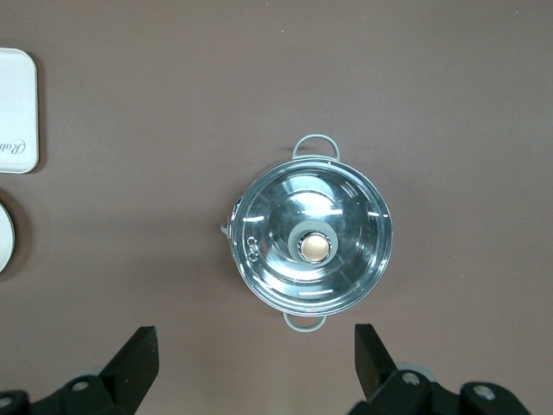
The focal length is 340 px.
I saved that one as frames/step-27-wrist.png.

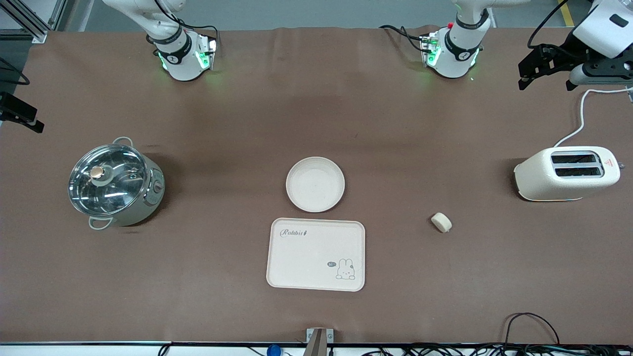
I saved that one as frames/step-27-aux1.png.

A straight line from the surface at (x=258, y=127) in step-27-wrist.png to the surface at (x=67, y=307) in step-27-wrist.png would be 513 millimetres long.
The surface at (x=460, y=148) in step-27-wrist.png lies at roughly 608 millimetres from the camera.
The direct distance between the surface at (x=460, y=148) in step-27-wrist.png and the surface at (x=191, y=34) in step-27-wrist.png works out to 527 millimetres.
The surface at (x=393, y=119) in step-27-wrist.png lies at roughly 603 millimetres from the camera.
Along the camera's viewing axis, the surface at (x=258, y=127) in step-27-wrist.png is 608 millimetres out.
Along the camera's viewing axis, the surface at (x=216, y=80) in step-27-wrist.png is 599 millimetres out.
